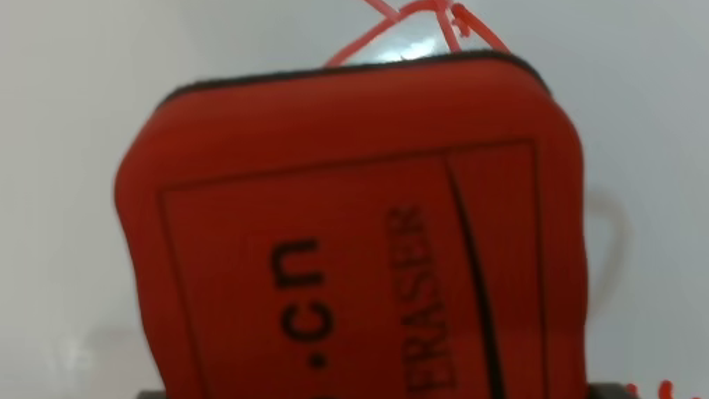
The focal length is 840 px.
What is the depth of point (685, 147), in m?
0.241
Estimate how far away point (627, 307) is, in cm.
24.5
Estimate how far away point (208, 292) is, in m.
0.105
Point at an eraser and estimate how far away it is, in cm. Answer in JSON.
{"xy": [371, 324], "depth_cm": 10.6}
